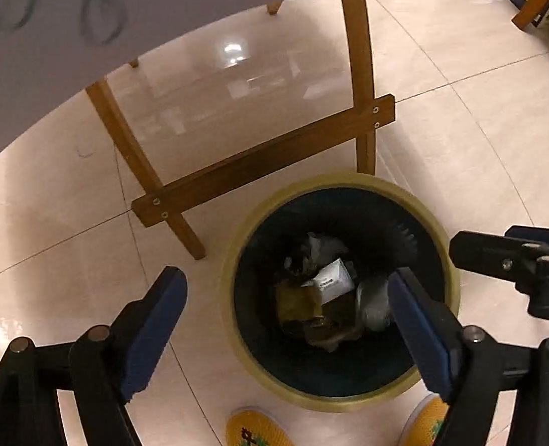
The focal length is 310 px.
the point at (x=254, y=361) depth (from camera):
28.1 centimeters.
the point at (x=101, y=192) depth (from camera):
60.1 centimeters.
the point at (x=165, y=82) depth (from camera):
65.1 centimeters.
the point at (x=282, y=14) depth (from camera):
69.7 centimeters.
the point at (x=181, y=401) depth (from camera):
50.1 centimeters.
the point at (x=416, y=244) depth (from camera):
32.2 centimeters.
